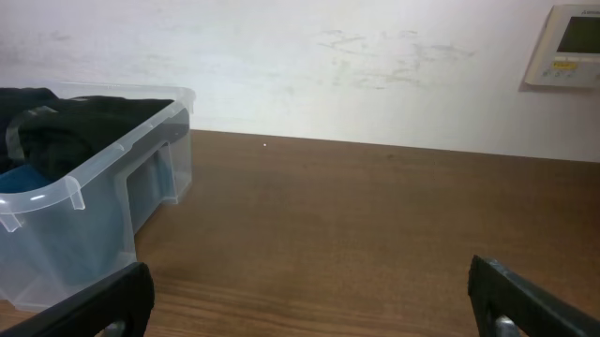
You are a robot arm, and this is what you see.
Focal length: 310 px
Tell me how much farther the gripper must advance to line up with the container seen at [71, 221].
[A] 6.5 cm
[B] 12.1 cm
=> [B] 12.1 cm
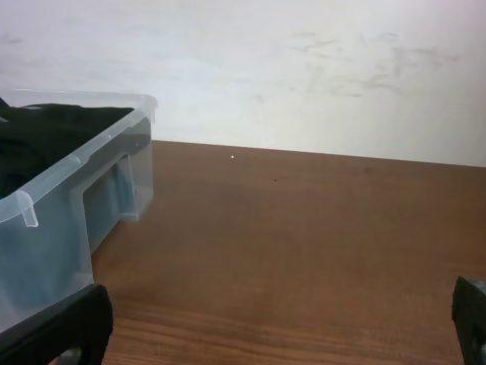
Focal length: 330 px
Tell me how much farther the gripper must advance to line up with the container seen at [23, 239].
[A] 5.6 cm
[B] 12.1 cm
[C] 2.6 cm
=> [B] 12.1 cm
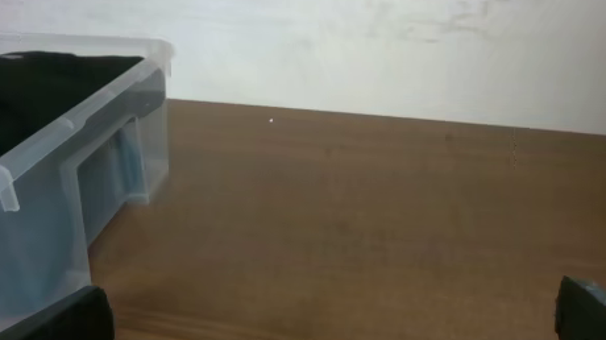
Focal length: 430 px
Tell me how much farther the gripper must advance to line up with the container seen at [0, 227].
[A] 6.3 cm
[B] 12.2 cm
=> [B] 12.2 cm
